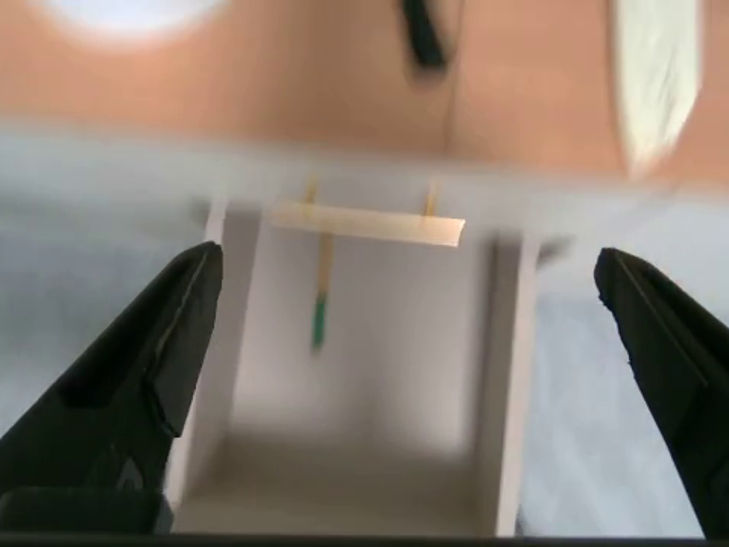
Give me the depth of the chopstick at [322, 289]. Give it in cm. A rough figure will do.

Approximately 60 cm.

Which has more distance from the camera: the surface at [202, 503] or the surface at [624, 140]?

The surface at [202, 503], I'd say.

Find the depth of the spoon handle at [421, 34]. Give it in cm. A rough figure will do.

24 cm.

